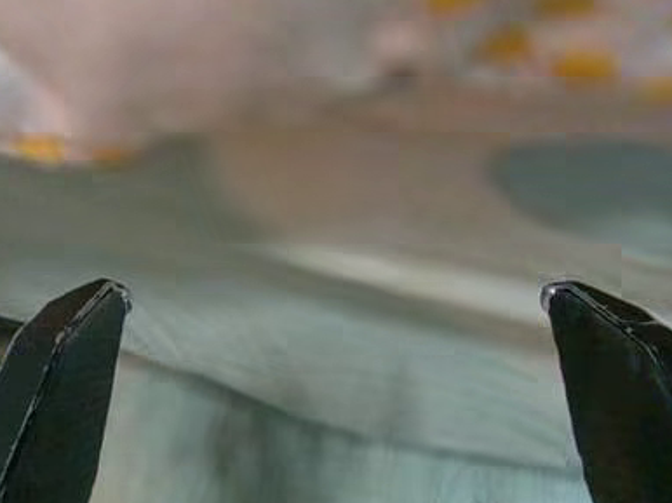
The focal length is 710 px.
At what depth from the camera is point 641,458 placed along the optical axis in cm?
8.7

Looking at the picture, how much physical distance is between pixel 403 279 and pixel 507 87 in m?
0.12

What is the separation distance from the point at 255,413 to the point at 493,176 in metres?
0.45

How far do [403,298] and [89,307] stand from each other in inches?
5.99

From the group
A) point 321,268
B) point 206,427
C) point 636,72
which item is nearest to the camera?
point 636,72

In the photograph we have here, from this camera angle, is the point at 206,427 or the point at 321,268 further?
the point at 206,427

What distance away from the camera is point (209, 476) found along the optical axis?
54.6cm

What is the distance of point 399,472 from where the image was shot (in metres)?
0.52

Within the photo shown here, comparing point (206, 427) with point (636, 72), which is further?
point (206, 427)

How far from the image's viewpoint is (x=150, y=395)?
1.944 ft

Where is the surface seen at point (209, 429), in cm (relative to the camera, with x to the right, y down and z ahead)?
(-10.1, 14.0, 56.6)

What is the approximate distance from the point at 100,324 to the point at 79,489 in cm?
2.2

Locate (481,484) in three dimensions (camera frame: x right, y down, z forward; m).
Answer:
(0.100, 0.161, 0.508)

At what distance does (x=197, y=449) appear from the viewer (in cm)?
55.8

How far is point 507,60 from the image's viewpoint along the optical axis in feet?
0.33

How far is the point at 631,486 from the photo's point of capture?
0.09 meters

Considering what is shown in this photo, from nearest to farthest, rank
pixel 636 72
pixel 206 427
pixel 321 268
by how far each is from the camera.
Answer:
pixel 636 72 → pixel 321 268 → pixel 206 427

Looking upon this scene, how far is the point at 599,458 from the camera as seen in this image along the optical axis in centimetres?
10.0

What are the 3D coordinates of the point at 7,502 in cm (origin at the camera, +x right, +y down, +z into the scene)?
(-3.1, 2.4, 6.7)

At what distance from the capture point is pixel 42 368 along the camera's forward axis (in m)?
0.08

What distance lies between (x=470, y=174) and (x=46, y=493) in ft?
0.36
